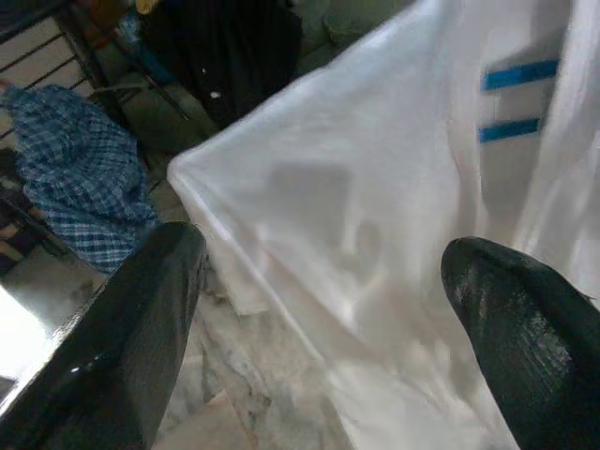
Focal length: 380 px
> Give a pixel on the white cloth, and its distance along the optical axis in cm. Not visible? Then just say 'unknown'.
column 374, row 215, 25.8 centimeters
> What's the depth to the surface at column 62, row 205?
Roughly 54.5 centimeters.
